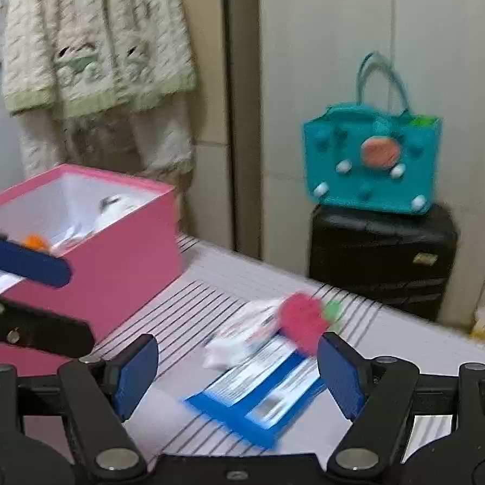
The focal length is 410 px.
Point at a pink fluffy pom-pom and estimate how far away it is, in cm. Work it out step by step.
Position in the image: (300, 315)
Edges: (292, 342), (314, 297)
Size in the image = sqrt((314 - 292)^2 + (342 - 297)^2) = 50 px
True size ≈ 4.4 cm
Depth = focal length * true size / size in the image = 410 * 4.4 / 50 = 36.1 cm
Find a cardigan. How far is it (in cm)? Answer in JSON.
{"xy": [91, 26], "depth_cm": 87.8}
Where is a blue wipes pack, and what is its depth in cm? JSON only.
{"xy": [259, 396], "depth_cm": 30.3}
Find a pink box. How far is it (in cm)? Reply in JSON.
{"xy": [129, 266], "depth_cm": 39.2}
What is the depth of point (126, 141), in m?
1.441
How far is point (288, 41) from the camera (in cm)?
94.5
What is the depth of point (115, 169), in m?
1.545
